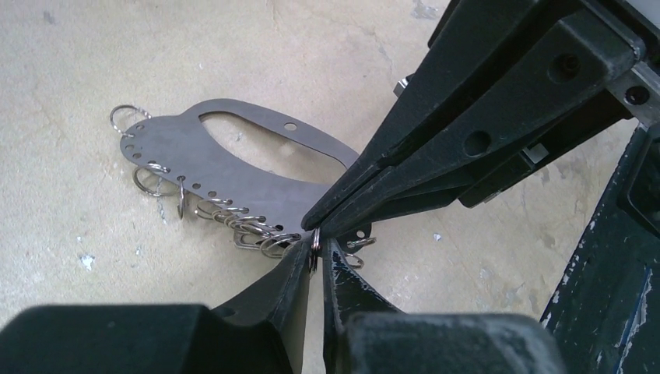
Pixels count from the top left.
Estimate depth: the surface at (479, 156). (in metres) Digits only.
0.116
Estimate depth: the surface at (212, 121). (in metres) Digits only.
0.215
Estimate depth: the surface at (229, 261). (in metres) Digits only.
0.188
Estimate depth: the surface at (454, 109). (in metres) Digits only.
0.122
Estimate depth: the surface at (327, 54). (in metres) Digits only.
0.267
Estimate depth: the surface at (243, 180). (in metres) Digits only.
0.189
